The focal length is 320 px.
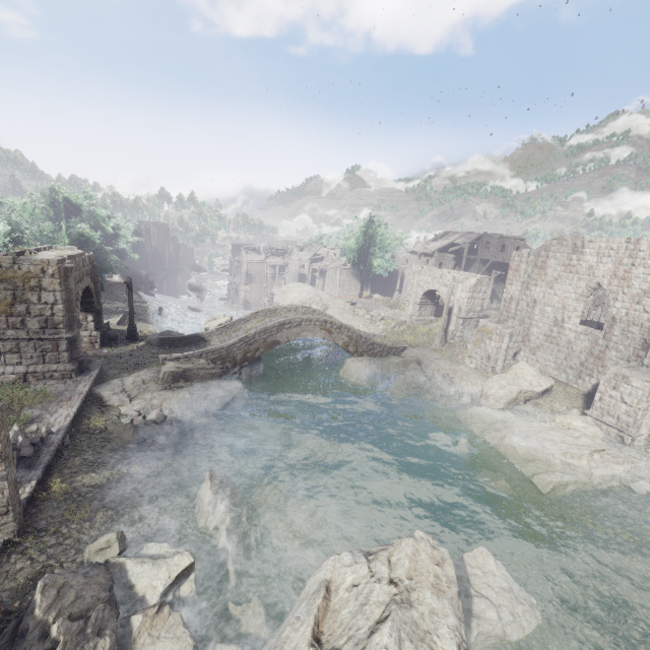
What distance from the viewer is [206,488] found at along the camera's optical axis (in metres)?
11.8

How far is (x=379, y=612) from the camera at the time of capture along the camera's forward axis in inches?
261

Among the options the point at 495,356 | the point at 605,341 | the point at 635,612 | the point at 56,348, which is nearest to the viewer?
the point at 635,612

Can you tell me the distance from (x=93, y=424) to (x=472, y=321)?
96.1 ft

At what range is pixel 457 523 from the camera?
1305 cm

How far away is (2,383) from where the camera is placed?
15.4m

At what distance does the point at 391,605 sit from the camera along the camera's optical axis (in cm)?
658

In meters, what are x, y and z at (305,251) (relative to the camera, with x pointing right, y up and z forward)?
(-4.36, 16.23, 71.62)

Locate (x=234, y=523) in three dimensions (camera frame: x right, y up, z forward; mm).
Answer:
(-3068, -6701, 10969)

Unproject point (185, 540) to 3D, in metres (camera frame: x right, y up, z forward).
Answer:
(-4.44, -6.87, 10.34)

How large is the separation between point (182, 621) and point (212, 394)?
12.4 m

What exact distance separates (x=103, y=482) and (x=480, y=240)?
4294cm

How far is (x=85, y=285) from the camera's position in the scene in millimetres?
19312

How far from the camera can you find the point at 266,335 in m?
23.2

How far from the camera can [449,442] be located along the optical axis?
59.3 feet

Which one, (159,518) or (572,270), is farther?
(572,270)

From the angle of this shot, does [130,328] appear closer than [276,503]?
No

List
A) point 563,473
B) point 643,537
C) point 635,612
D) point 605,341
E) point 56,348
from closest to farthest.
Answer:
point 635,612, point 643,537, point 563,473, point 56,348, point 605,341

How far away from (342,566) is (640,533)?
1247cm

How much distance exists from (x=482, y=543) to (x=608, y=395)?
1159 centimetres

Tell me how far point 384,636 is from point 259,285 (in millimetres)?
74646

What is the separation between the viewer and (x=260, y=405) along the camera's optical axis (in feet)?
67.6

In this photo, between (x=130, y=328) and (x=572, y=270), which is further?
(x=130, y=328)
